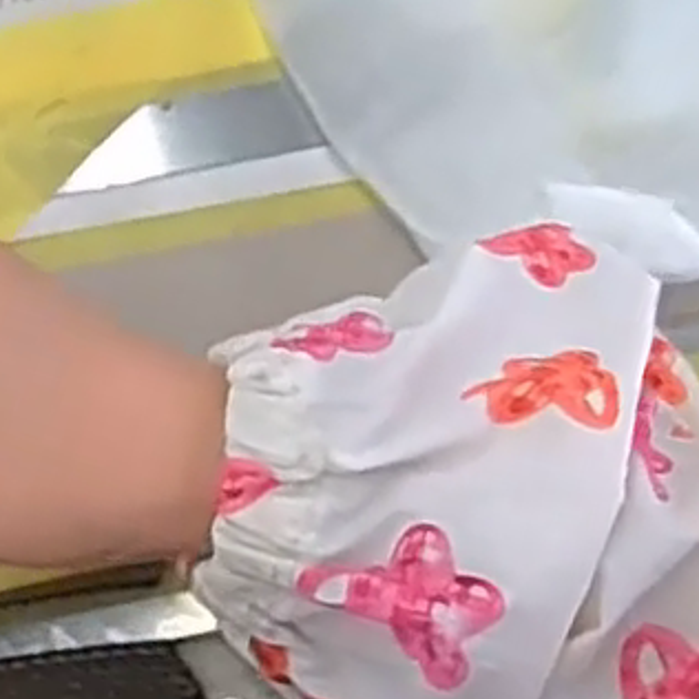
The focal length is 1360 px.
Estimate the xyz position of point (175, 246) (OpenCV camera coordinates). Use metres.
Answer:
(-0.046, -0.028, 0.360)

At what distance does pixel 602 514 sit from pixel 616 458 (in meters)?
0.011

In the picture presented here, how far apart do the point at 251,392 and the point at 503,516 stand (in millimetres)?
51

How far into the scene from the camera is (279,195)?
36.4 cm

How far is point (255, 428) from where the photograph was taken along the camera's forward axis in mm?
251

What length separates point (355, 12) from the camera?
1.167 ft

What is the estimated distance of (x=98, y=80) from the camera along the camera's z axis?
1.225ft

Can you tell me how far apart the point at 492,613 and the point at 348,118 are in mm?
160

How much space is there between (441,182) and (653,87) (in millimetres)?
68

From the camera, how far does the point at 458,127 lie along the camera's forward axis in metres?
0.348

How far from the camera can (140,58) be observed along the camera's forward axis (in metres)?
0.376

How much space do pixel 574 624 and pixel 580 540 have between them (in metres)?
0.016

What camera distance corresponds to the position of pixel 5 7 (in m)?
0.380

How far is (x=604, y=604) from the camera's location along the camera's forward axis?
0.813 feet

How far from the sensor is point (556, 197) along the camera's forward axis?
0.321m

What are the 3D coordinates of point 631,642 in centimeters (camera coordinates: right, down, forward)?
(5.2, 5.4, 26.2)

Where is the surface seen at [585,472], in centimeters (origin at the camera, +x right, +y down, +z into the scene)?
(4.2, 2.2, 24.8)
